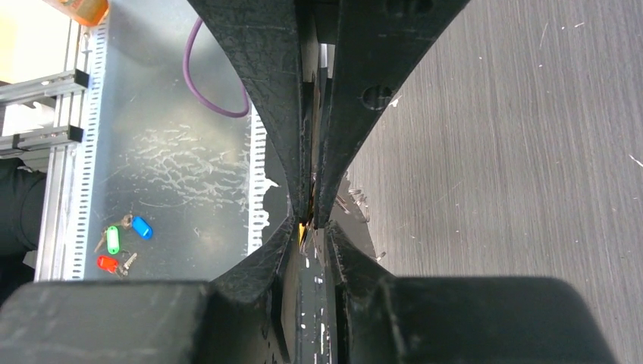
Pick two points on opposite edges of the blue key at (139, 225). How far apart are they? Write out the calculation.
True size ≈ 4.5 cm
Edges: (133, 219), (151, 237)
Size in the image = sqrt((151 - 133)^2 + (237 - 219)^2) = 25 px
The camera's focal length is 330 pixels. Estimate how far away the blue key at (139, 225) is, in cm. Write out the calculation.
Depth = focal length * true size / size in the image = 330 * 4.5 / 25 = 59.4 cm
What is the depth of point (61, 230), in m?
0.630
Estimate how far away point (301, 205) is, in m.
0.132
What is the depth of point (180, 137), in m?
0.572
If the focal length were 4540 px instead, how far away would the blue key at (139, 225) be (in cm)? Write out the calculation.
Depth = focal length * true size / size in the image = 4540 * 4.5 / 25 = 817.2 cm
